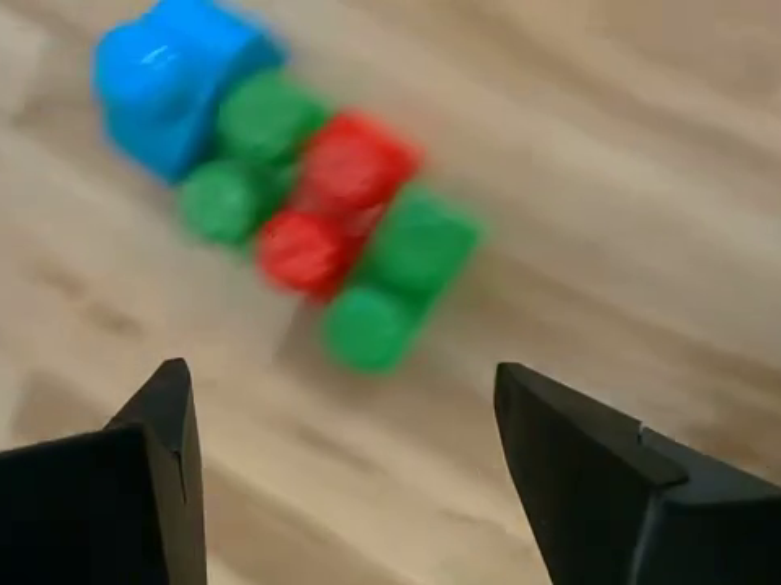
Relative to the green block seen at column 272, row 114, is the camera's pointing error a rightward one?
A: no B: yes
B

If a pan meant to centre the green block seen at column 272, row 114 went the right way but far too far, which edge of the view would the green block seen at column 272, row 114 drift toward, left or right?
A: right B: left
A

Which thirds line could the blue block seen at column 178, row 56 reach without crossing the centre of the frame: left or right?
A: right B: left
B

